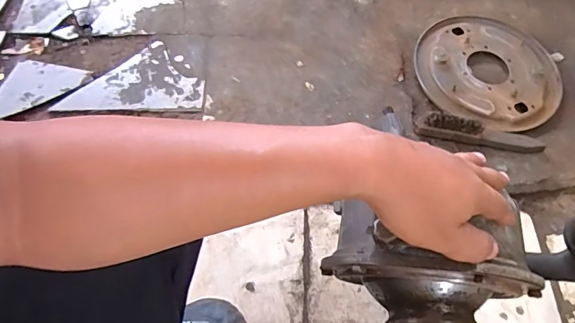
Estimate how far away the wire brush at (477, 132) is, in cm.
82.9
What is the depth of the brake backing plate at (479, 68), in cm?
92.9
